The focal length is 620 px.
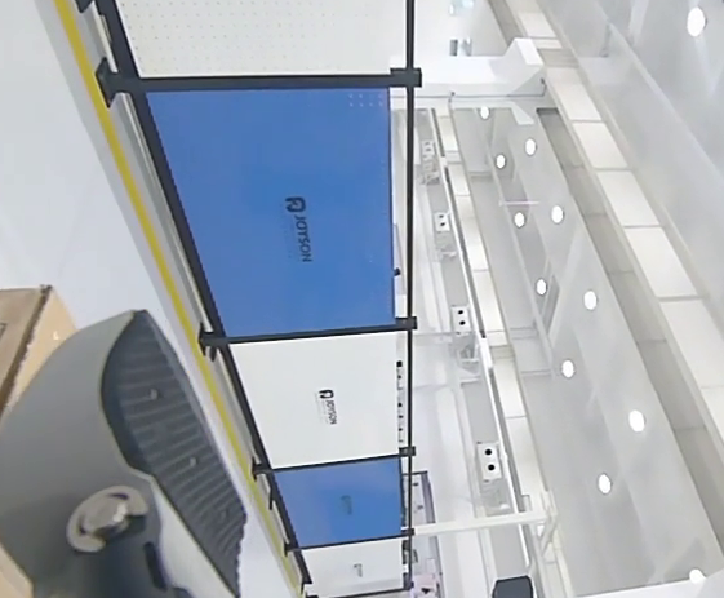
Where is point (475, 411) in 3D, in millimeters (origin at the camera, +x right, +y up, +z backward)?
(1311, -1304, -7025)

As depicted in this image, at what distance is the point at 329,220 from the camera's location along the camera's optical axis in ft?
9.633

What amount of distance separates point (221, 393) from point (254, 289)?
775mm

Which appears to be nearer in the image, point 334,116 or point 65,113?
point 65,113

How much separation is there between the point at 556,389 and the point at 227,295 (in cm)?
510.6

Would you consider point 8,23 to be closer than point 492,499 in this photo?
Yes

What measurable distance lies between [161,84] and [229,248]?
0.806 meters

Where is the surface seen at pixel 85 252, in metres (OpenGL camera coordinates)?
(-0.902, 0.151, -2.206)

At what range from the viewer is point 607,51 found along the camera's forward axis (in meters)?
7.017

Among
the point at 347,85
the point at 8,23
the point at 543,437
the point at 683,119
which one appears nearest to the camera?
the point at 8,23

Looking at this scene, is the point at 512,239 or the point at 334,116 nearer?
the point at 334,116

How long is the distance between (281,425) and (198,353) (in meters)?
0.925

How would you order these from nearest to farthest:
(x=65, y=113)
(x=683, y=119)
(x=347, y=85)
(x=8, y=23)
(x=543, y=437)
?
(x=8, y=23), (x=65, y=113), (x=347, y=85), (x=683, y=119), (x=543, y=437)

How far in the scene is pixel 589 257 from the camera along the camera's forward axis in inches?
277.40

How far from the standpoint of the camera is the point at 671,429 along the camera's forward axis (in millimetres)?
5706

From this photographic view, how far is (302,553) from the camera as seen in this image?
5.182 m

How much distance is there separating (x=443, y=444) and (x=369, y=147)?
189.34 inches

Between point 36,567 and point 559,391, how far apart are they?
758.1cm

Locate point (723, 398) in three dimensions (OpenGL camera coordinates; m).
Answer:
(3.295, -0.911, -5.166)

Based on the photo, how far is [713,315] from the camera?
223.87 inches

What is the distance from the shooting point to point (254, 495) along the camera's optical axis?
14.105 feet

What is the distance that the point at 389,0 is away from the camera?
89.41 inches

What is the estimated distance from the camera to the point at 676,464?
564.0 cm
